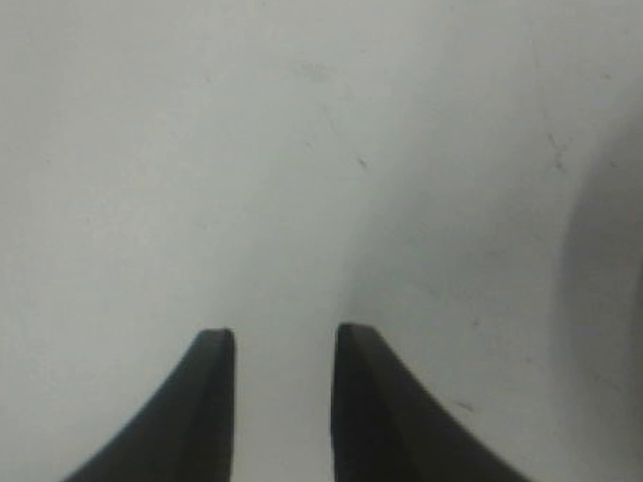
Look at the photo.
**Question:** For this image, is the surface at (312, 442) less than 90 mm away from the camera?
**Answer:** no

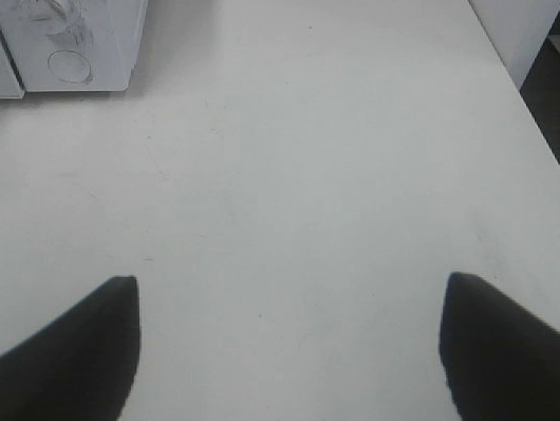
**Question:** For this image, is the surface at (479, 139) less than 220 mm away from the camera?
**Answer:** no

